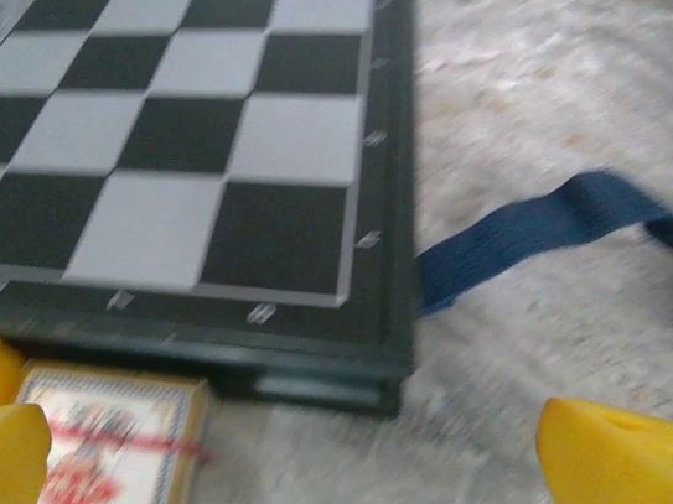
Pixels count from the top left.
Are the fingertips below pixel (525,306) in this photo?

Yes.

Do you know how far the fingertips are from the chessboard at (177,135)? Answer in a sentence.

The chessboard at (177,135) sits 11.3 centimeters from the gripper's fingertips.

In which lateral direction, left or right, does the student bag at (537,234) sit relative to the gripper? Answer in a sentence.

Aligning the TCP with the student bag at (537,234) requires a shift to the right.

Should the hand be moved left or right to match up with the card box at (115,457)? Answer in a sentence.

In the photo, the card box at (115,457) is found to the left of the gripper.

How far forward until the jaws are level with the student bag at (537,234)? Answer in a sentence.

The forward distance from the fingertips along the gripper's axis to the student bag at (537,234) is 6.1 centimeters.

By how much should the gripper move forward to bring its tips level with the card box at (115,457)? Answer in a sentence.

Ignoring sideways offset, the card box at (115,457) is ahead of the fingertips along the gripper's pointing direction by 2.6 centimeters.

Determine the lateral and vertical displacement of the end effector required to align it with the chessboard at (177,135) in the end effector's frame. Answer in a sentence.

In the gripper's frame, pointing the fingers straight at the chessboard at (177,135) calls for a shift of 3.9 centimeters left and 3.4 centimeters up.

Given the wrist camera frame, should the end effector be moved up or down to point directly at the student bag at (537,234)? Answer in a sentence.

Pointing the TCP at the student bag at (537,234) means moving it in the image up.

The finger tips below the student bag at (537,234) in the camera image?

Yes.

